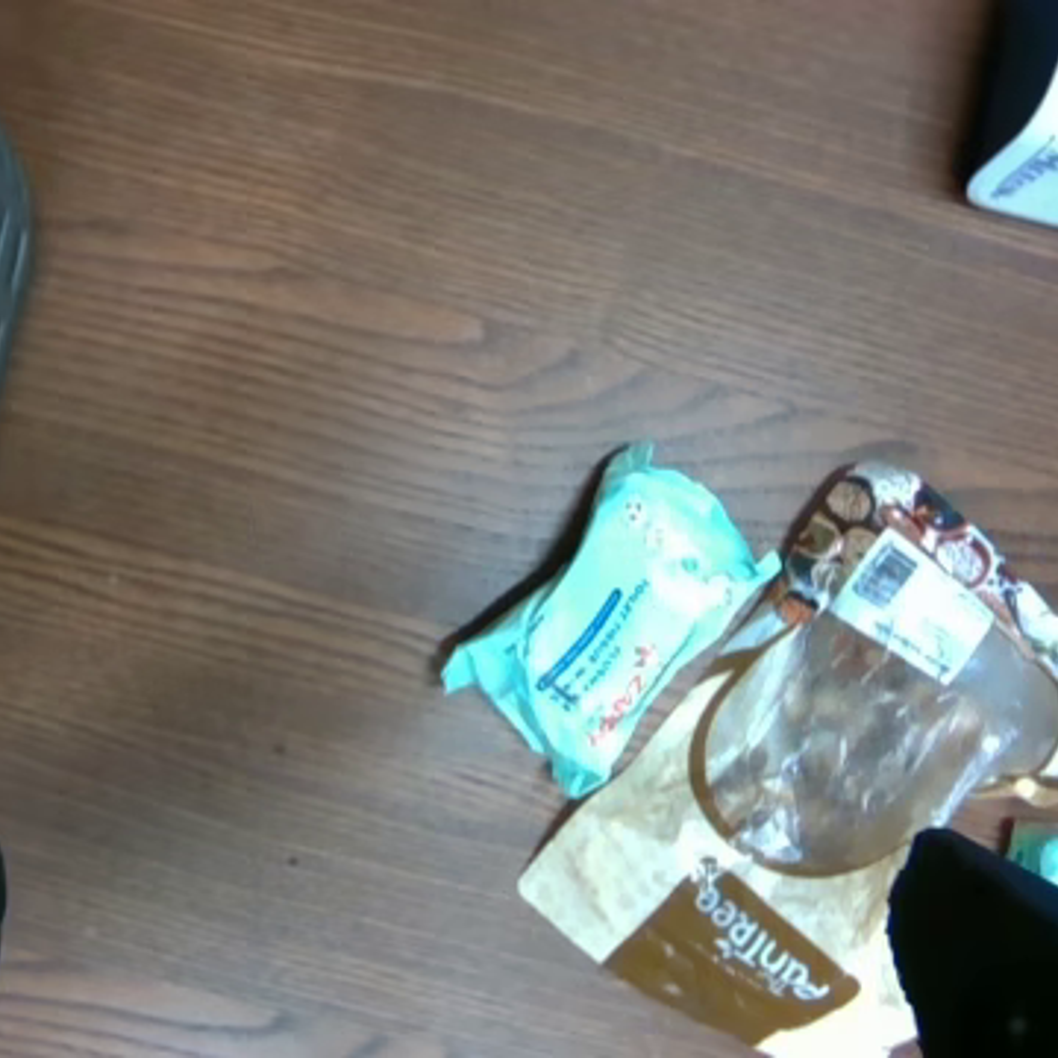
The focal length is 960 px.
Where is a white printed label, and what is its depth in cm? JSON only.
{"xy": [900, 601], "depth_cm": 35.4}
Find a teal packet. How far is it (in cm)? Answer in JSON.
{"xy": [583, 650], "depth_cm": 35.3}
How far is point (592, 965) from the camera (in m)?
0.383
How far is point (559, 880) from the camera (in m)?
0.377
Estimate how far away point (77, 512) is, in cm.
37.4
